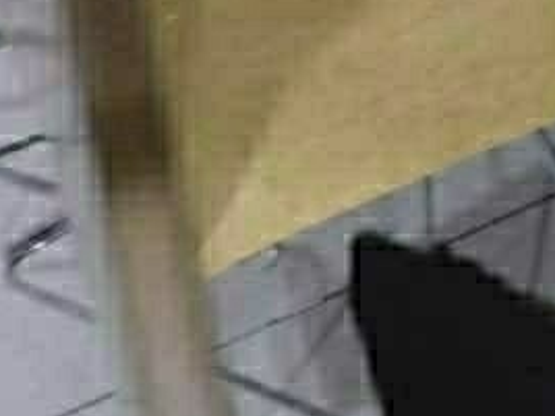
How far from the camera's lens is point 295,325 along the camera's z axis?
46.54 inches

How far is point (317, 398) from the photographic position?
4.058 ft

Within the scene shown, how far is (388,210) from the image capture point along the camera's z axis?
1.188m

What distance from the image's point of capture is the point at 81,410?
1.100m

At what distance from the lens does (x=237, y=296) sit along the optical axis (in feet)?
3.727

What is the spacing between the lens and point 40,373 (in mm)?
1063

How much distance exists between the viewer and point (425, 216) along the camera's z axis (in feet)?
3.950
